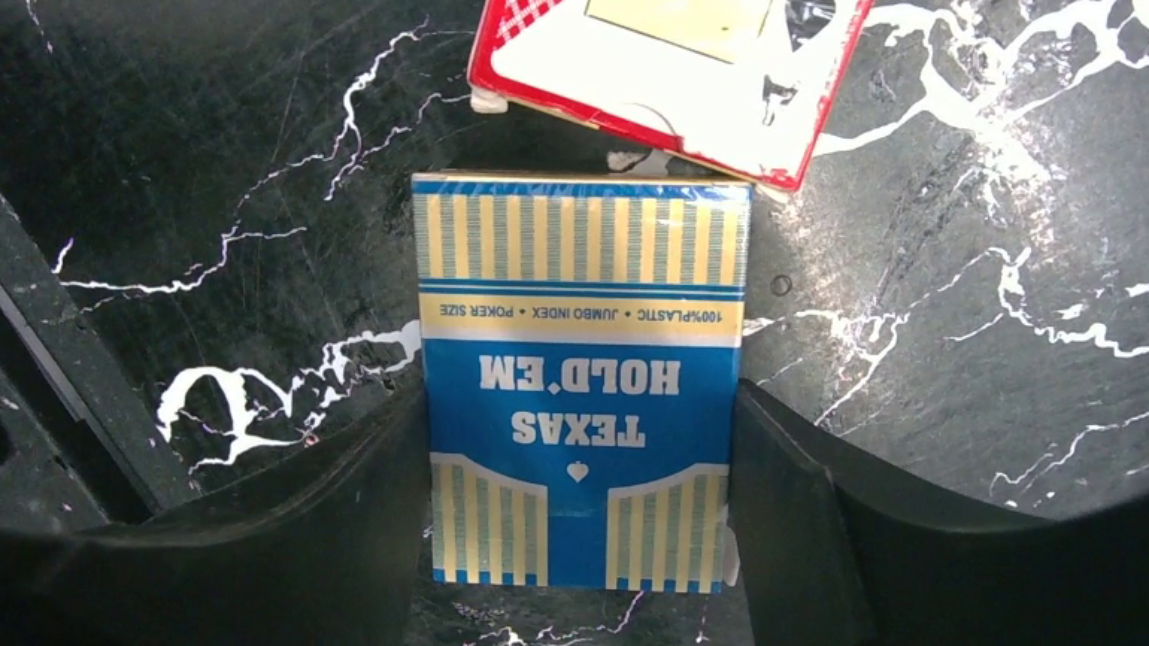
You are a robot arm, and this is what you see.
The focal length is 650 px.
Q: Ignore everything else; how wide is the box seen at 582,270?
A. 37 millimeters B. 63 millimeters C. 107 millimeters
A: B
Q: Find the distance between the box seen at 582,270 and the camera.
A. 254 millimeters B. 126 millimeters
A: B
